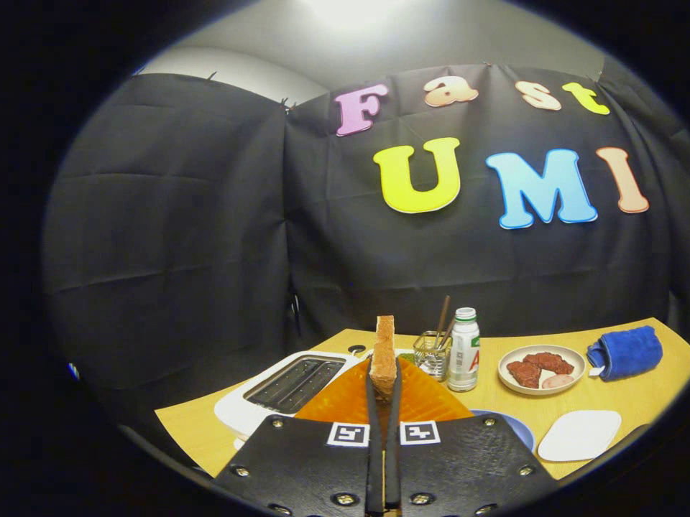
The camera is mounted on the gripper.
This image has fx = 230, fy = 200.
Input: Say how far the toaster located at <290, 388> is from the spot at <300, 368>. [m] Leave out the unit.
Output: 0.060
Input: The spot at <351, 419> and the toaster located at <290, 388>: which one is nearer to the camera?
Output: spot at <351, 419>
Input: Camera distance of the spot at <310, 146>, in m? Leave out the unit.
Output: 0.984
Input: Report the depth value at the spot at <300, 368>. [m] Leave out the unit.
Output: 0.306
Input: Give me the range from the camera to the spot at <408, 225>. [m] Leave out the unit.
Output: 0.756
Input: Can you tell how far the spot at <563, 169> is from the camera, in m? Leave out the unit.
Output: 0.430
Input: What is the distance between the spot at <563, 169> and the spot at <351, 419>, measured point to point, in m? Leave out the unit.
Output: 0.877
